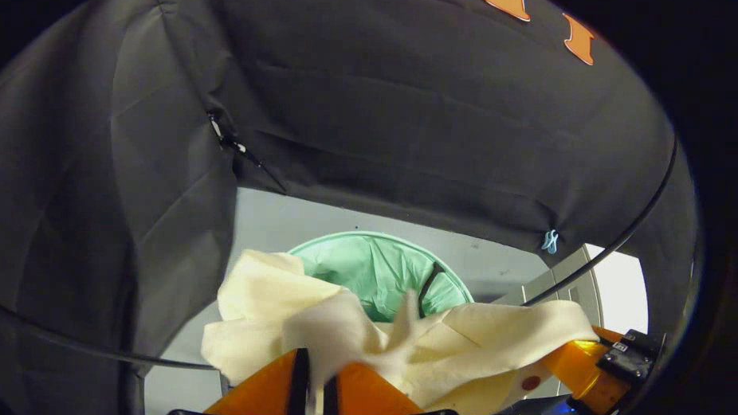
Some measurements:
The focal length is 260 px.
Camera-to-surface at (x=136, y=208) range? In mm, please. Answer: 476
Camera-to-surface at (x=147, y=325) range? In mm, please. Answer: 469
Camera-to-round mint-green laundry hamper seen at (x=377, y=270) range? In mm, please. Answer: 493
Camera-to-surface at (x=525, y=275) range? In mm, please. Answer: 1012
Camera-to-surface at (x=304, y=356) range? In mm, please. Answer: 112
